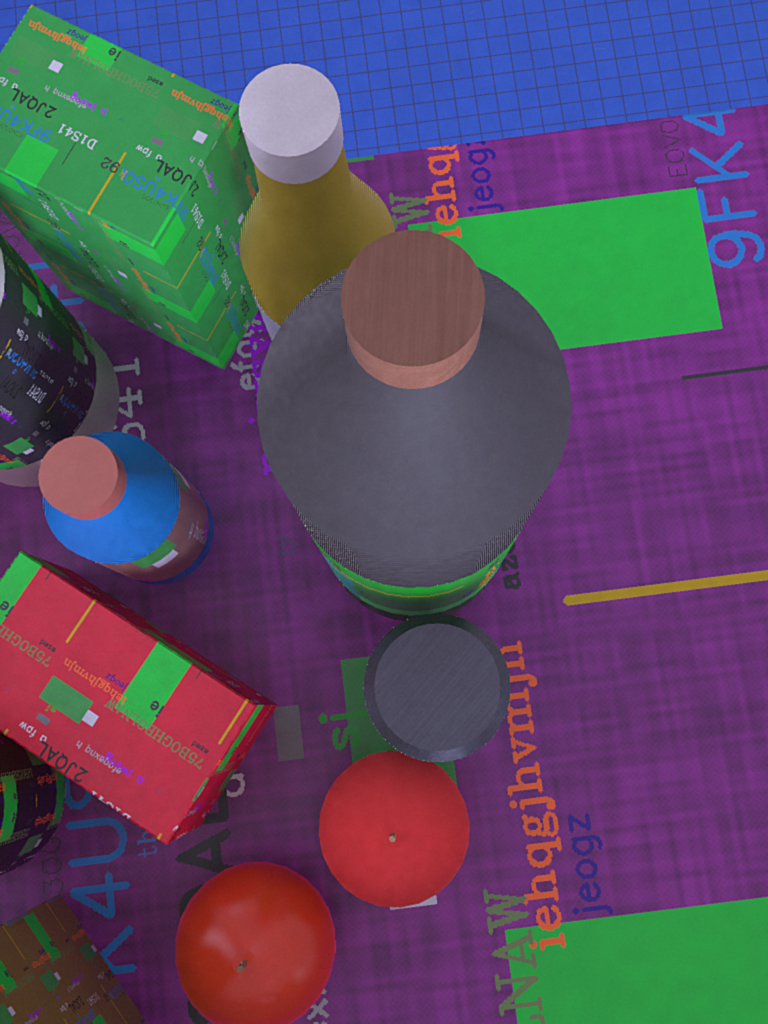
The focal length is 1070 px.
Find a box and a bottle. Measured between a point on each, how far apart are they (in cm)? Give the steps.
Box: pixel (127, 183), depth ~ 40.3 cm
Bottle: pixel (125, 507), depth ~ 42.1 cm
Gap in the image plane ~ 12.1 cm
Depth gap = 42.1 - 40.3 = 1.8 cm
Distance = sqrt(gap in the image plane**2 + depth gap**2) = sqrt(12.1**2 + 1.8**2) = 12.2 cm
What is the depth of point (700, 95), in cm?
135.2
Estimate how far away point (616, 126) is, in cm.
56.4
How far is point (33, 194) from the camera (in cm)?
41.5
